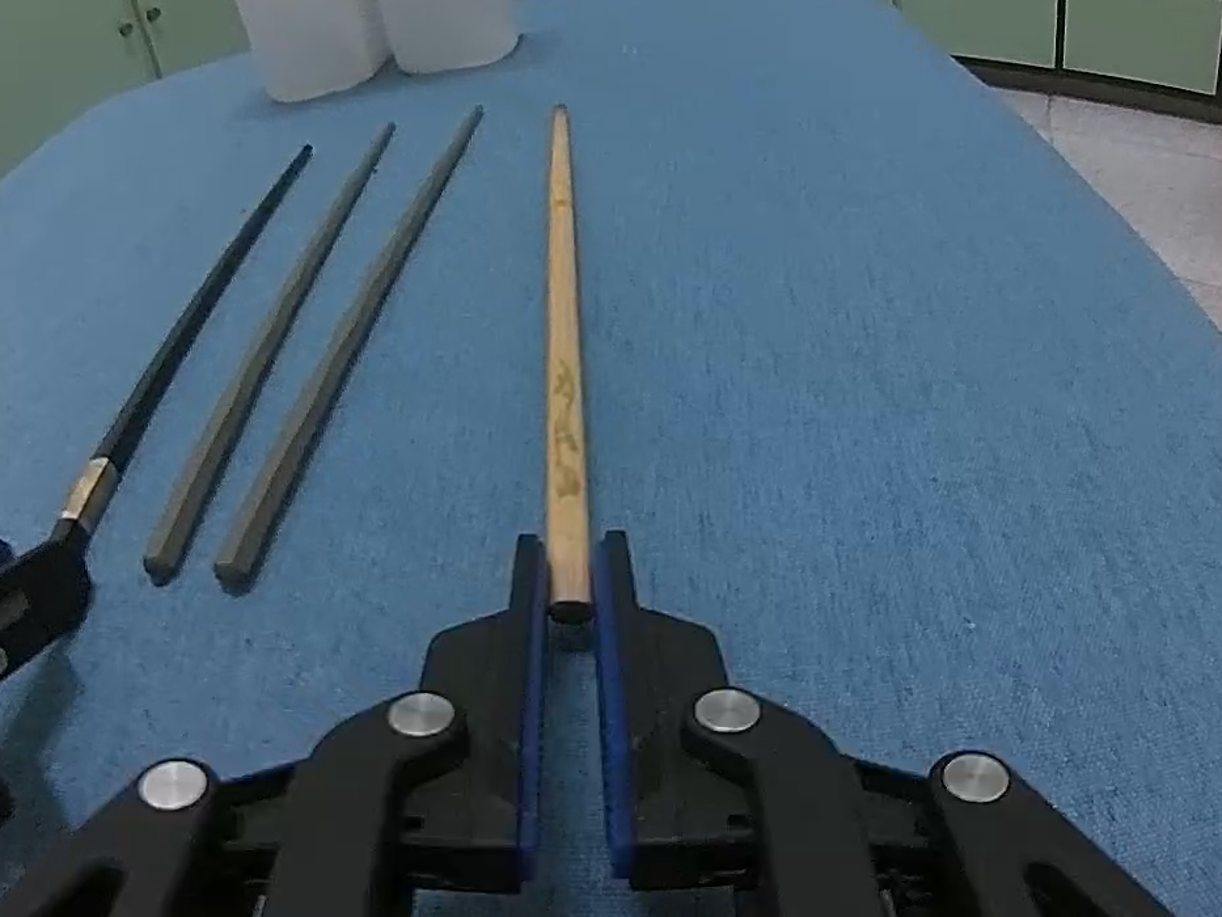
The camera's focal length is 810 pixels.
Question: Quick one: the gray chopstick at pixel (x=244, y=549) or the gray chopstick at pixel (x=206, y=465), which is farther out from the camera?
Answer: The gray chopstick at pixel (x=206, y=465)

